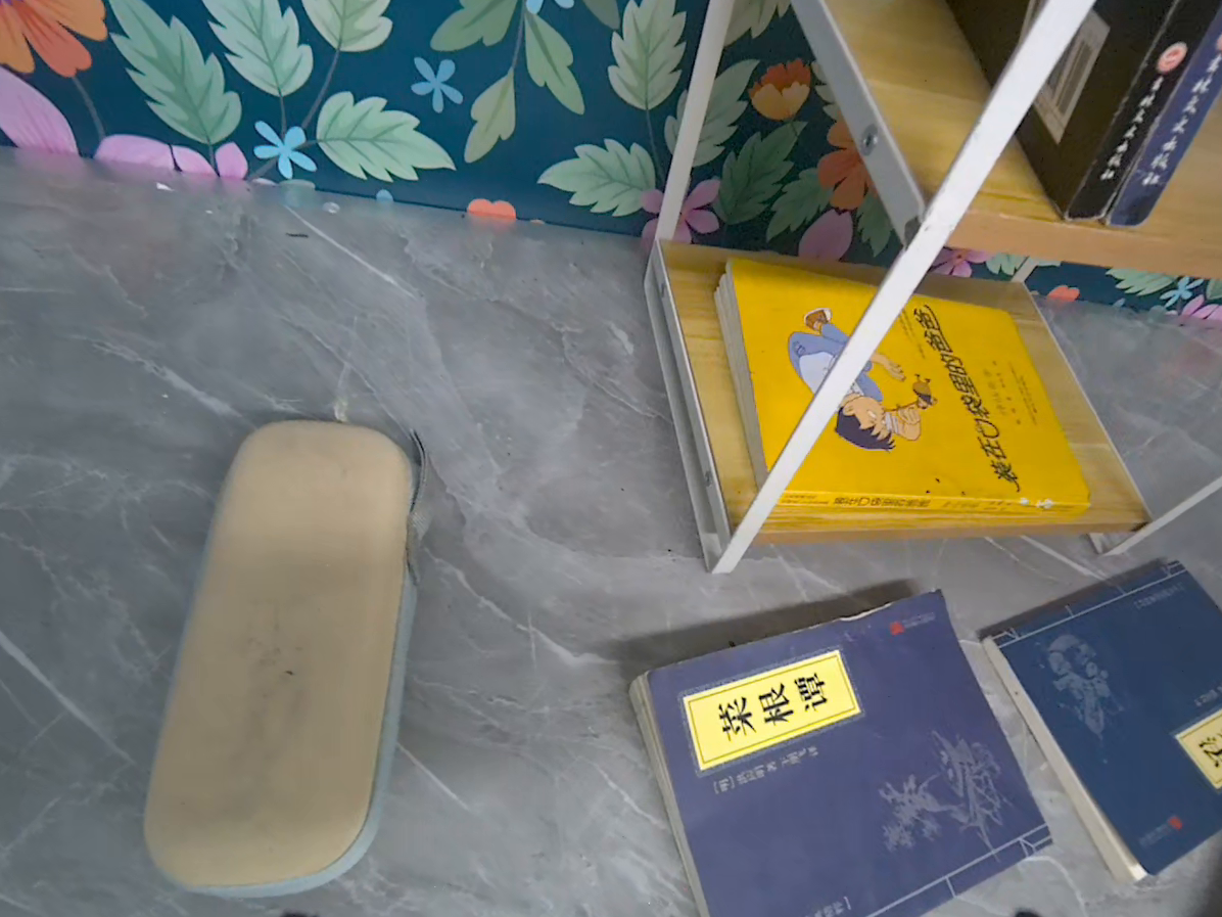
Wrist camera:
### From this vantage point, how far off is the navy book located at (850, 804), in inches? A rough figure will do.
12 in

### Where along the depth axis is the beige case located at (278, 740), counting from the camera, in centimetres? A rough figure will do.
24 cm

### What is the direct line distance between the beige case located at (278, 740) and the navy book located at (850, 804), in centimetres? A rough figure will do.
24 cm

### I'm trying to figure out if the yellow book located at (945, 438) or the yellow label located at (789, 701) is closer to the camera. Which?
the yellow label

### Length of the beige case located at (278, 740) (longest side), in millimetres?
172 mm

